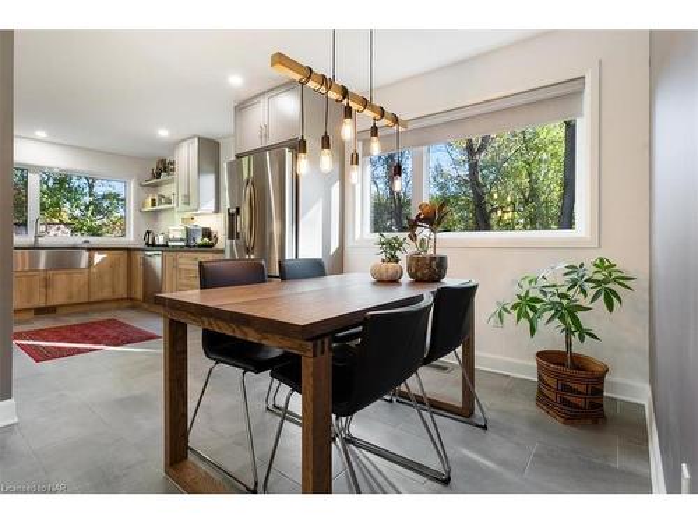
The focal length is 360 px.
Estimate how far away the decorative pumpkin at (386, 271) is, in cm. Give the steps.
Edge pixels: (370, 270), (403, 273)
Actual size ≈ 19.1 cm
Size in the image = sqrt((403 - 370)^2 + (273 - 270)^2) = 33 px
Distance = focal length * actual size / size in the image = 360 * 19.1 / 33 = 208.4 cm
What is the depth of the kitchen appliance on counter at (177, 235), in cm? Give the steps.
Edge pixels: (177, 225), (177, 246)
Actual size ≈ 31.0 cm
Size in the image = 246 - 225 = 21 px
Distance = focal length * actual size / size in the image = 360 * 31.0 / 21 = 531.4 cm
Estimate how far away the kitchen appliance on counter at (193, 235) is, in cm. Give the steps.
Edge pixels: (193, 224), (193, 246)
Actual size ≈ 31.2 cm
Size in the image = 246 - 224 = 22 px
Distance = focal length * actual size / size in the image = 360 * 31.2 / 22 = 510.5 cm
